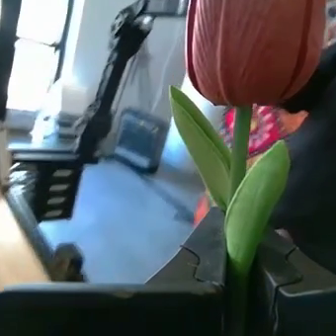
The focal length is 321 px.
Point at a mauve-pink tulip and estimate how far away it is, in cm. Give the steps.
Pixel: (258, 39)
Edge pixels: (186, 48), (321, 48)
Apparent size = 321 - 186 = 135 px
True size ≈ 4.0 cm
Depth = focal length × true size / apparent size = 321 × 4.0 / 135 = 9.5 cm
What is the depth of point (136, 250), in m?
2.082
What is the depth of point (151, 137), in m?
3.210
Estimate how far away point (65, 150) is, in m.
0.919
